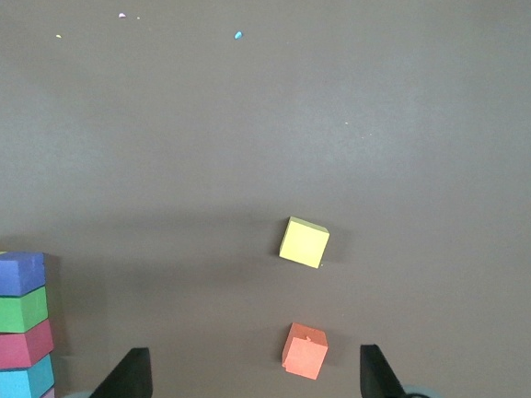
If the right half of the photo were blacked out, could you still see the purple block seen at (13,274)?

Yes.

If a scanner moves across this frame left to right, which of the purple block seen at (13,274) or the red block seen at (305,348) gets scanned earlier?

The purple block.

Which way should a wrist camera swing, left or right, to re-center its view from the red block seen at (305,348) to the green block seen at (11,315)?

Left.

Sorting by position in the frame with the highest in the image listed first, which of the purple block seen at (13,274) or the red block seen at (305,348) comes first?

The purple block.

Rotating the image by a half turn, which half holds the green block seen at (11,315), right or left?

Right.

